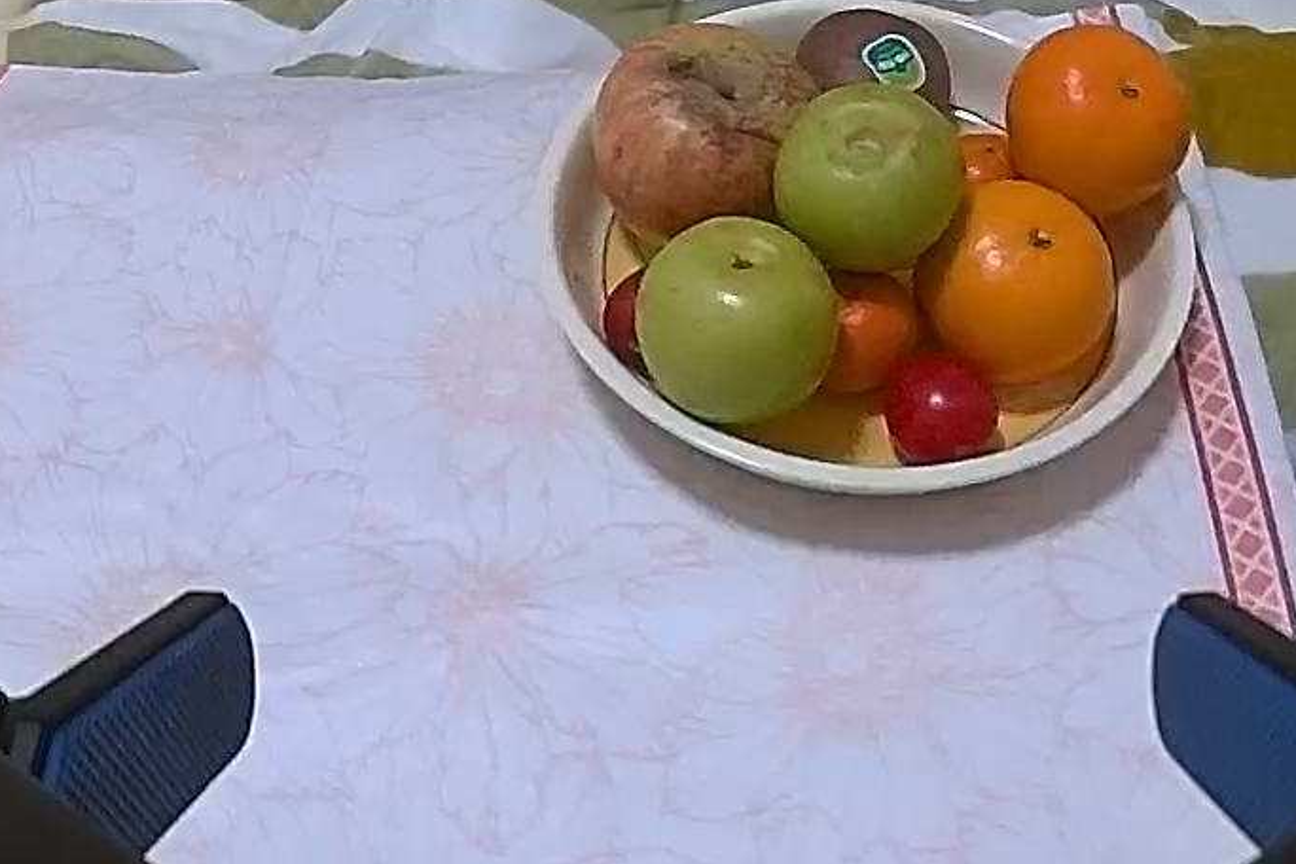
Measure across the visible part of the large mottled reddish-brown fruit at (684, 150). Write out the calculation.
Actual size ≈ 7.0 cm
Edges: (651, 239), (732, 27)
Size in the image = √((732 - 651)² + (239 - 27)²) = 227 px
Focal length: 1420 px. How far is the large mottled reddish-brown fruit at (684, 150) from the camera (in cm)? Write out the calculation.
Depth = focal length × actual size / size in the image = 1420 × 7.0 / 227 = 43.8 cm
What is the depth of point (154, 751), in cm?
10.6
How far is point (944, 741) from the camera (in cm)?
34.4
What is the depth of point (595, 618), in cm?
37.0
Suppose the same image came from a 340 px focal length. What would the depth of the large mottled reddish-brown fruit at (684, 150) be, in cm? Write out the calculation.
Depth = focal length × actual size / size in the image = 340 × 7.0 / 227 = 10.5 cm
